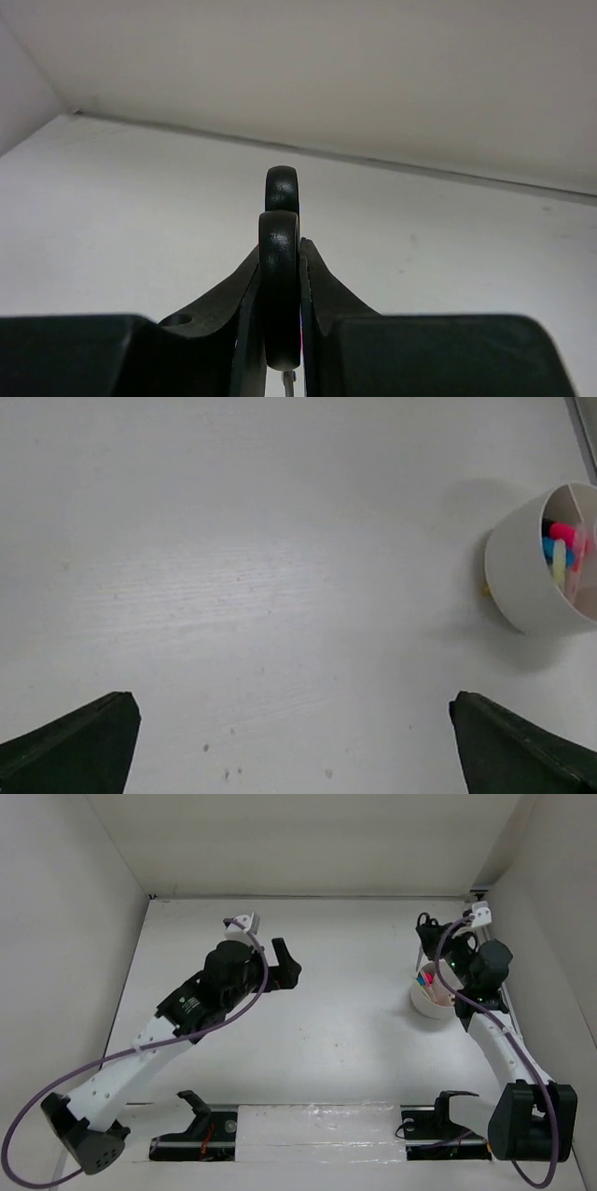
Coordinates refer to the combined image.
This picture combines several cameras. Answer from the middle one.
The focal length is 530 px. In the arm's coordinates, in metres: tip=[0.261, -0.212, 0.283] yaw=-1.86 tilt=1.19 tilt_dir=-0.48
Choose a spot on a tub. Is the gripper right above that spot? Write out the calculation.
Tub: at (519, 576)
Where the gripper would land: (150, 752)
Error right in the picture ≈ 0.324 m
Error up in the picture ≈ 0.170 m
Picture right, in the arm's axes = (cos(yaw), sin(yaw)) = (cos(-1.86), sin(-1.86)) = (-0.285, -0.958)
Picture up, in the arm's axes = (-sin(yaw), cos(yaw)) = (0.958, -0.285)
Move = error right × picture right + error up × picture up = 0.324 × (-0.285, -0.958) + 0.170 × (0.958, -0.285) = (0.071, -0.359) m
New position = tip + move = (0.261, -0.212) + (0.071, -0.359) = (0.332, -0.571) m
Distance to move = √(0.071² + (-0.359)²) = 0.366 m
Lined up (within 0.02 m)? 0.366 ≥ 0.02, so no
